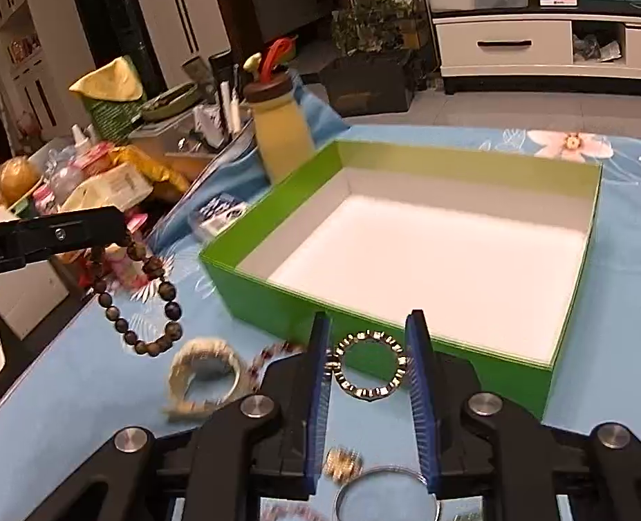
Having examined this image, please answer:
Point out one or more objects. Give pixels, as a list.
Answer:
- small ring (369, 364)
- brown bead bracelet (141, 306)

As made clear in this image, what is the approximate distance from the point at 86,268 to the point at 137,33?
125.27 inches

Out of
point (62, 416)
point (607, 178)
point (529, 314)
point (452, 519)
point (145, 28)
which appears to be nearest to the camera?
point (452, 519)

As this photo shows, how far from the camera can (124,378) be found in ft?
1.164

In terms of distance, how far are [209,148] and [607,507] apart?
1.848 feet

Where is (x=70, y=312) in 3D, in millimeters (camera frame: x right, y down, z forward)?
(-315, 71, 465)

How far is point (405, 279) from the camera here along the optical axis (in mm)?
357

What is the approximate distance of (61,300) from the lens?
49.0cm

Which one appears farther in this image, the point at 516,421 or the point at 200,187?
the point at 200,187

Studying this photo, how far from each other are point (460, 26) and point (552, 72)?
1.461 feet

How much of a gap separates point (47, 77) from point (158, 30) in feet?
4.284

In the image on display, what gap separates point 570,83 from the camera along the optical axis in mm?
1492

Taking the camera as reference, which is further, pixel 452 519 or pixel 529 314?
pixel 529 314

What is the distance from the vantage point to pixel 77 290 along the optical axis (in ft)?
1.635

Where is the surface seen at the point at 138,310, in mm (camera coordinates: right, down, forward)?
(-196, 56, 428)

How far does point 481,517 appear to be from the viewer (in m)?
0.193

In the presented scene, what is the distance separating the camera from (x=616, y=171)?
0.384 m

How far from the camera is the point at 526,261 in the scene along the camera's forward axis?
0.327 m
